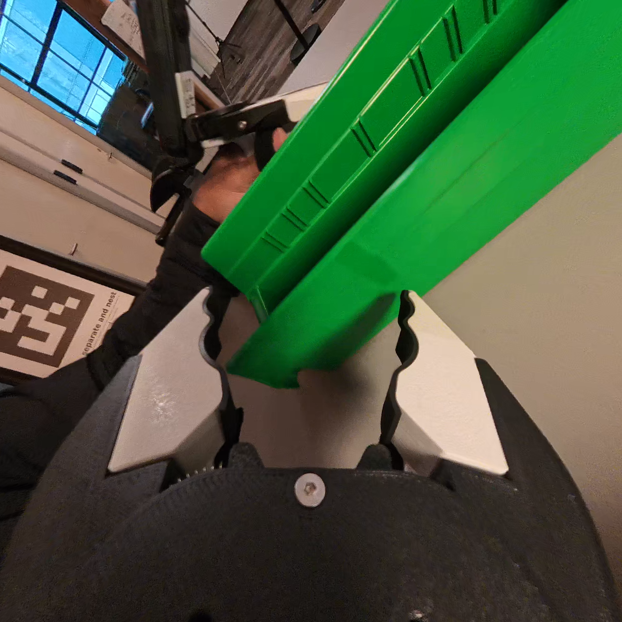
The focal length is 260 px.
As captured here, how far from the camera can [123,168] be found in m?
3.190

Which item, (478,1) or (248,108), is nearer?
(478,1)

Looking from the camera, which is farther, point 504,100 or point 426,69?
point 426,69

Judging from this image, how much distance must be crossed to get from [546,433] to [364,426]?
3.76 inches

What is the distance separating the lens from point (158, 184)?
42.1 cm

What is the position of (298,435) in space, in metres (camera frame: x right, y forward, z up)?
(-0.010, 0.211, -0.100)

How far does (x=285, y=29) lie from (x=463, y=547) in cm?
465.1

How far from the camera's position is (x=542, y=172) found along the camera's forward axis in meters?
0.133

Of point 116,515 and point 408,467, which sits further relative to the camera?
point 408,467

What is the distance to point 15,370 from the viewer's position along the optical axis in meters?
0.476

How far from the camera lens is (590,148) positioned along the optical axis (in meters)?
0.136

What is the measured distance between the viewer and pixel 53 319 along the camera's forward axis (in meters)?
0.496

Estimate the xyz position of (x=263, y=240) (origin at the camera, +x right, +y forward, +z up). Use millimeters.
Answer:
(-36, 196, 53)

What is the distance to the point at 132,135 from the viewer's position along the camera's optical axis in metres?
3.698

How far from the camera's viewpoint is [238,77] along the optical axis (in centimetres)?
385.1

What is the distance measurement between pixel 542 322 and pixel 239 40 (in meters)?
6.355

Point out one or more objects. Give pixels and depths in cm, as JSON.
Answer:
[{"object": "black sleeve", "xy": [151, 303], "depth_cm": 30.4}, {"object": "square marker", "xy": [40, 319], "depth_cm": 49.0}]

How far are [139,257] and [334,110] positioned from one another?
2.919m
